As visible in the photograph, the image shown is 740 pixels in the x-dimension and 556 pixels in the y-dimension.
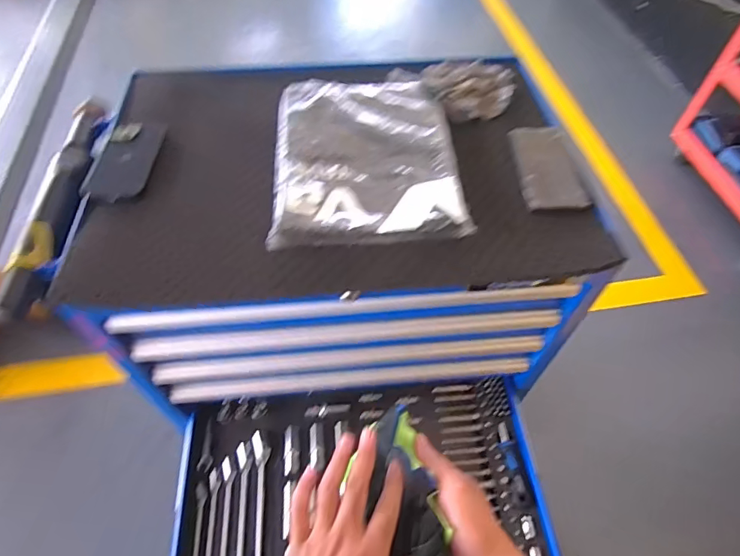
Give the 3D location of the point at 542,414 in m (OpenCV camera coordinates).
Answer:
(0.728, 0.579, 1.965)

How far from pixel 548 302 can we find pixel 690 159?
72.54 inches

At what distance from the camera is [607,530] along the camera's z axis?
1.717 metres

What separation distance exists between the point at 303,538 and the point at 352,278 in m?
0.277

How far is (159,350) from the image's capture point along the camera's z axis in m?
0.650

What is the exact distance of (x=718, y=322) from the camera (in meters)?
1.627

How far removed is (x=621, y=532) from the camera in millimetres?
1683

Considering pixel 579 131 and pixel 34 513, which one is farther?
pixel 579 131

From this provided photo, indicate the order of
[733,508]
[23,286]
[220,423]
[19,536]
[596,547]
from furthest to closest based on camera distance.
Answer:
[596,547] > [733,508] > [19,536] > [220,423] > [23,286]

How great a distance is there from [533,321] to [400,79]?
43.7cm

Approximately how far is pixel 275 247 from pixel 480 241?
0.253 meters

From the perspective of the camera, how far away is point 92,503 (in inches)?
54.42

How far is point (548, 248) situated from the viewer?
22.80 inches

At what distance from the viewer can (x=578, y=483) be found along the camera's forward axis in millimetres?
1833

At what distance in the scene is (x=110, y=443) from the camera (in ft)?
4.594

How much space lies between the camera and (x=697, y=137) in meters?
1.991

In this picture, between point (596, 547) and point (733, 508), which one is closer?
point (733, 508)

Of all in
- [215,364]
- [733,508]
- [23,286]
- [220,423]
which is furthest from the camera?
[733,508]

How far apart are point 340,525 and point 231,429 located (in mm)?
504

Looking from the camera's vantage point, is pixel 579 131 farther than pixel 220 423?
Yes

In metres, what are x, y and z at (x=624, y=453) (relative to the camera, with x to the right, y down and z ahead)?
(0.974, 0.674, 1.781)

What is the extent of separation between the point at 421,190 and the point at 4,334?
161.0cm

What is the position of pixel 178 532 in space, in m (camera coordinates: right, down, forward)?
(-0.302, 0.403, 0.734)
